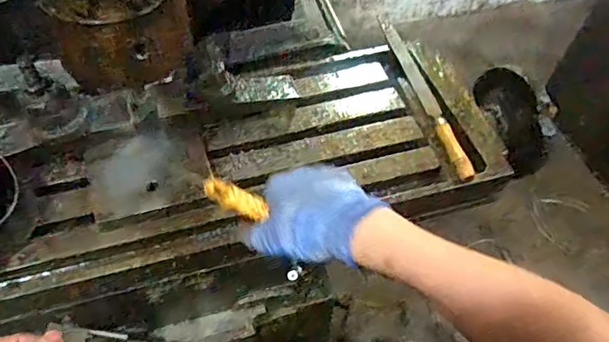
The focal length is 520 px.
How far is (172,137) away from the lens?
567 millimetres

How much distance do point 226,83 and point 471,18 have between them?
76.08 inches

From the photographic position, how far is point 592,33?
6.024 feet

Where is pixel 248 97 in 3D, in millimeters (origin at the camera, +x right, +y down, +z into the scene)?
(-65, -82, 587)

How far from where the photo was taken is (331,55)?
70.5 centimetres

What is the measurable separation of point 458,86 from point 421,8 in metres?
1.642

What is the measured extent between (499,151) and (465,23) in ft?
5.935

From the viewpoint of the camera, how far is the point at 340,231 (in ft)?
1.327

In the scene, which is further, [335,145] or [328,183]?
[335,145]

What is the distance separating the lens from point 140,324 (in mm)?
610

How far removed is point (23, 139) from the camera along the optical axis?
21.90 inches

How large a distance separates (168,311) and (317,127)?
0.965 ft

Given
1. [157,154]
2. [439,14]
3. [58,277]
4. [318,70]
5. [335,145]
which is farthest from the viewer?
[439,14]

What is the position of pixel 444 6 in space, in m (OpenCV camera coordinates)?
(0.560, -0.664, 2.219)

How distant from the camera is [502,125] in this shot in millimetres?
727

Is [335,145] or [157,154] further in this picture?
[335,145]

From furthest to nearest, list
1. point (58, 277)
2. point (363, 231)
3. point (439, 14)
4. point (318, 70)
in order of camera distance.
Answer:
point (439, 14) > point (318, 70) > point (58, 277) > point (363, 231)

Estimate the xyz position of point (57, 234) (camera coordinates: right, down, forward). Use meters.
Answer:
(-0.256, 0.066, 0.511)

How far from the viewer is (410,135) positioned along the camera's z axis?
2.053 ft

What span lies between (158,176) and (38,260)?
14.8 cm

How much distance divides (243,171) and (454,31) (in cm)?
195.2

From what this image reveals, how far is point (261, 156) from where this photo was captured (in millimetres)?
593
